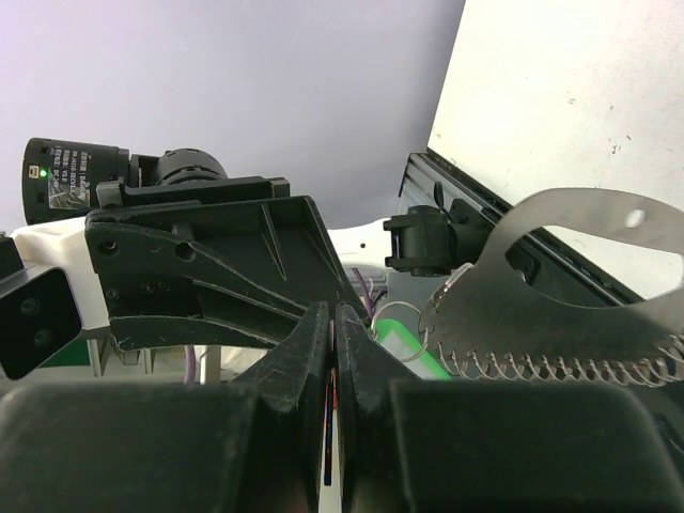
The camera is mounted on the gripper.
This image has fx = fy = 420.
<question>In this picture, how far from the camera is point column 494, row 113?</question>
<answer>58.0 cm</answer>
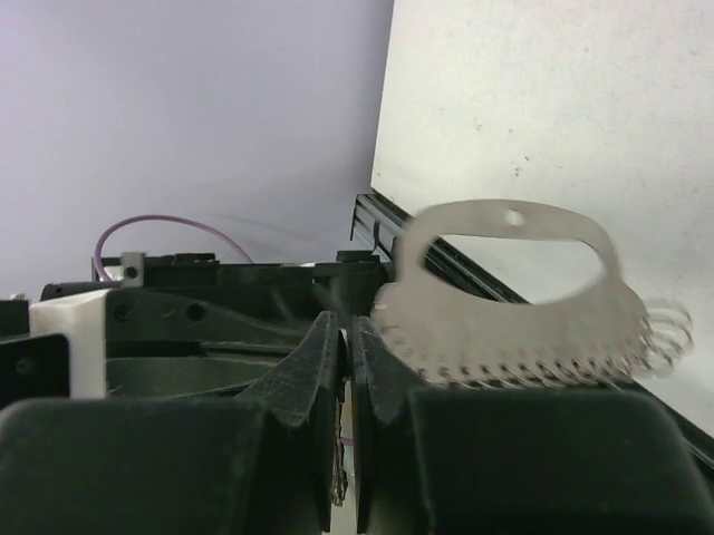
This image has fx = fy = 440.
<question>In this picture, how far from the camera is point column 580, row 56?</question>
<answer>33.4 cm</answer>
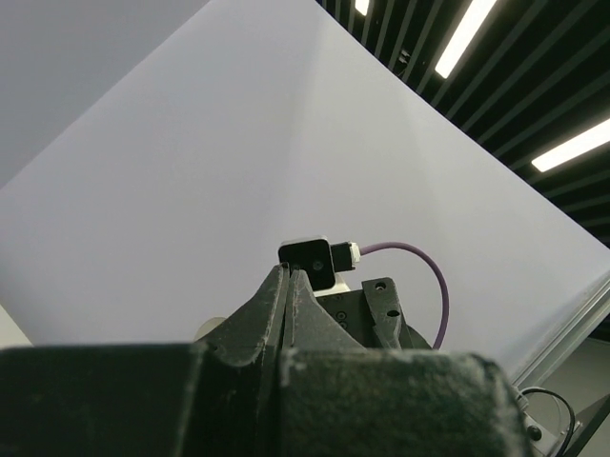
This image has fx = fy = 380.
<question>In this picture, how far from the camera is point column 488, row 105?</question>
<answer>255.2 cm</answer>
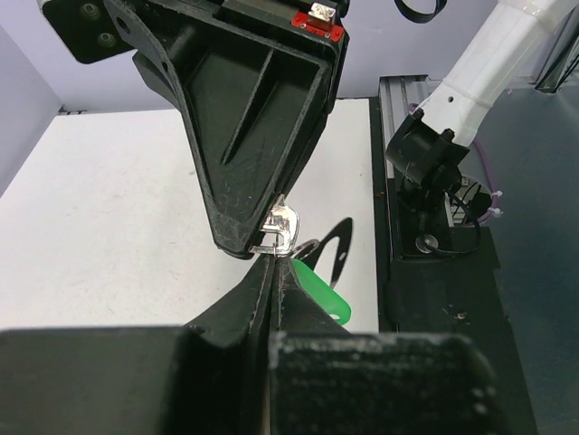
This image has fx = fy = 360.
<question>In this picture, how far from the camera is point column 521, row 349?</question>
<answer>41.3 cm</answer>
